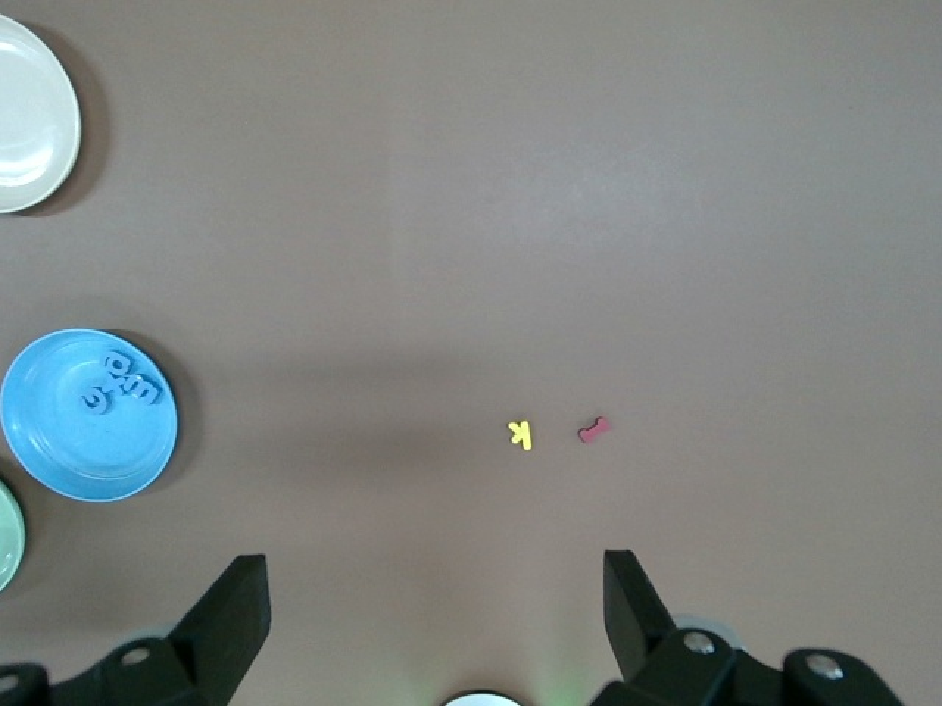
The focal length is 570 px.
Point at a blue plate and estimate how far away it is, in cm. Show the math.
Pixel: (90, 411)
Edges: (24, 350), (154, 480)
Size in the image = √((154 - 24)² + (480 - 350)²) = 184 px
Physical size ≈ 19.6 cm
Depth = focal length · physical size / size in the image = 570 · 19.6 / 184 = 60.7 cm
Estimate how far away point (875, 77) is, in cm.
57.0
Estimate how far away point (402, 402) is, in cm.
64.1
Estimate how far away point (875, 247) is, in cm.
59.7
